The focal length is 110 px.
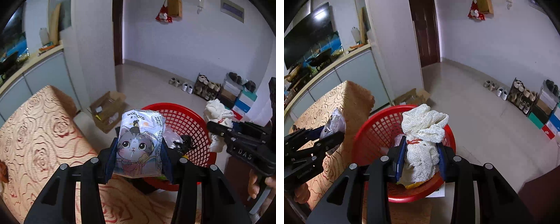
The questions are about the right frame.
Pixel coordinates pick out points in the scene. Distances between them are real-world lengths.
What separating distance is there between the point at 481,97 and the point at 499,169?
87.0cm

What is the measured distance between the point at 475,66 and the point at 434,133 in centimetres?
184.1

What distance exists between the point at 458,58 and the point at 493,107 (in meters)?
1.147

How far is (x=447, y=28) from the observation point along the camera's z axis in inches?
55.49

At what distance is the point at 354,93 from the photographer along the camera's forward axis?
480 mm

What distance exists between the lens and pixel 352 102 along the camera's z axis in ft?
1.251

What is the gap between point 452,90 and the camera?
4.353 ft

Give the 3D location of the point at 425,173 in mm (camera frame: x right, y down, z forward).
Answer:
(4, 52, 82)

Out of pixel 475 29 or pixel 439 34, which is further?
pixel 439 34

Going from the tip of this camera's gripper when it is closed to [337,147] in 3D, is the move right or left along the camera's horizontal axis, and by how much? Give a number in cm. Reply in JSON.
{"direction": "left", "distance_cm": 12.8}

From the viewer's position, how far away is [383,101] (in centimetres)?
119.4

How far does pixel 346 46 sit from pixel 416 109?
1.529 m

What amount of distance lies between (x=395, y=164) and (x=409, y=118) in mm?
49

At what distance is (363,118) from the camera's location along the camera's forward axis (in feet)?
1.475

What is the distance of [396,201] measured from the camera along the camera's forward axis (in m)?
0.111

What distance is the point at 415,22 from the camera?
1.269 meters

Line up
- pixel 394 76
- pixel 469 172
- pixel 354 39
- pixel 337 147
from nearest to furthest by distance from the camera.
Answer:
pixel 469 172 < pixel 337 147 < pixel 394 76 < pixel 354 39

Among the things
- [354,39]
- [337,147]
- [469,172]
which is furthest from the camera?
[354,39]

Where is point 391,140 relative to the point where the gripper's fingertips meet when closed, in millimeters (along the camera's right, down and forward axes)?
(-84, 39, 155)

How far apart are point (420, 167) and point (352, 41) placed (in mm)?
1572

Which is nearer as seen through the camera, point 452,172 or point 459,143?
point 452,172

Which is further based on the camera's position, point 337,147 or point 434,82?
point 434,82

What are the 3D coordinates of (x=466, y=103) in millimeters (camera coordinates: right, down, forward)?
(526, -119, 1144)

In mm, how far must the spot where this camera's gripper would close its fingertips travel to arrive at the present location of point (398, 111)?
140

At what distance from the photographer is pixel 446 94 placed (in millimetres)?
1280

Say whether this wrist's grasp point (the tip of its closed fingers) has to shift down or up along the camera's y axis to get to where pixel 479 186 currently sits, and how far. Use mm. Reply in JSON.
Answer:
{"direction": "down", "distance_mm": 17}

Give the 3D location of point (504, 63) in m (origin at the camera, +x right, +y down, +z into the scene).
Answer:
(1.155, -0.688, 1.003)
